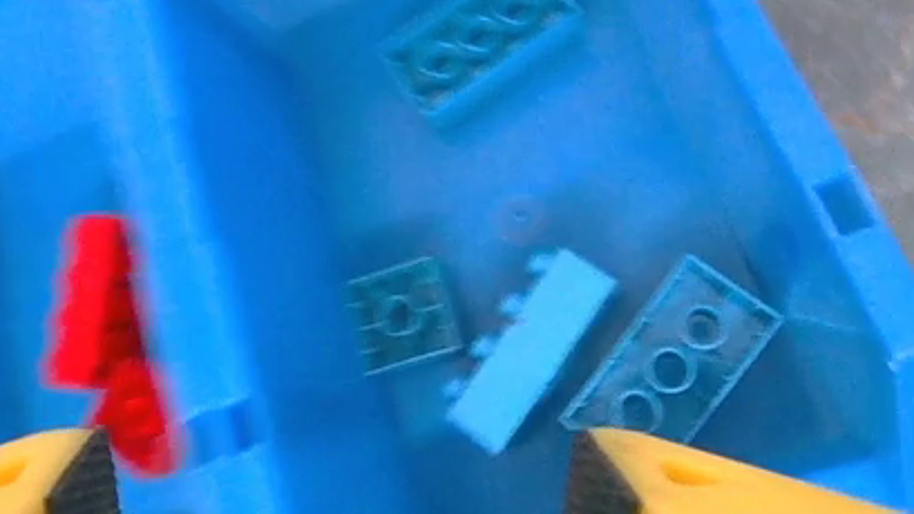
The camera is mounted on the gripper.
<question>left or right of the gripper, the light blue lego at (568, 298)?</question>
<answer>right</answer>
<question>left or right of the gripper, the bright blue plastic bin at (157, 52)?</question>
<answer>left</answer>
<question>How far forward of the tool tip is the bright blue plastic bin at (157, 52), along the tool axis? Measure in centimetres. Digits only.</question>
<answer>16</answer>
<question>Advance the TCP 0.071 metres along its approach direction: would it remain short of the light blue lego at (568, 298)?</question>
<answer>Yes.</answer>
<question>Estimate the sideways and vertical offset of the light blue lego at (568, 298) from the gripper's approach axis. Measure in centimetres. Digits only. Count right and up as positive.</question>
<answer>7, -9</answer>
